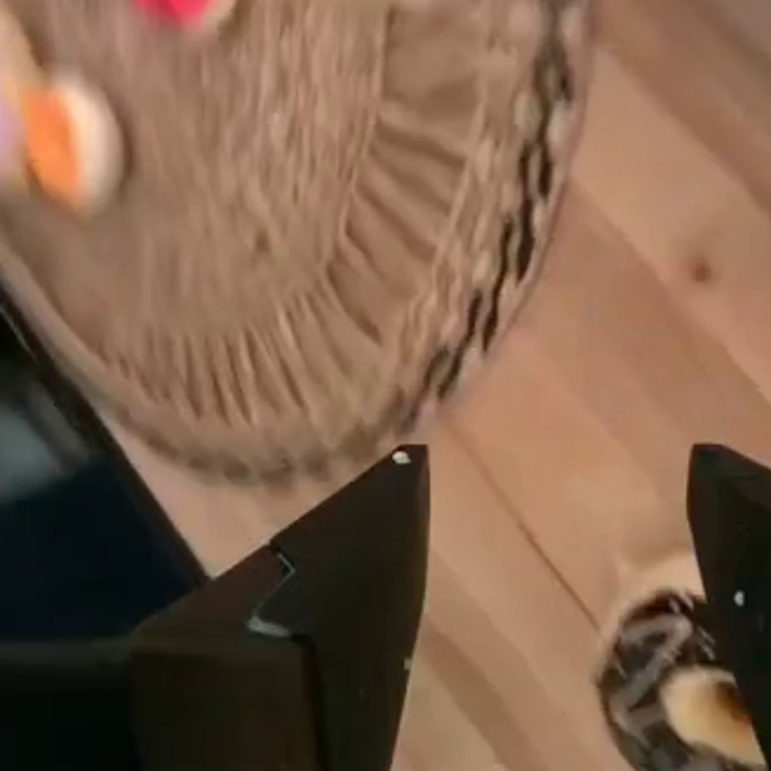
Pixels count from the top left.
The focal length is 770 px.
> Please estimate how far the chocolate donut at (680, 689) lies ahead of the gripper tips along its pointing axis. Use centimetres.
~6.1 centimetres
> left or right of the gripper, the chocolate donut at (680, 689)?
right
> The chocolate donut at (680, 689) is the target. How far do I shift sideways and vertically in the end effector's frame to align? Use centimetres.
right: 3.7 centimetres and down: 9.7 centimetres
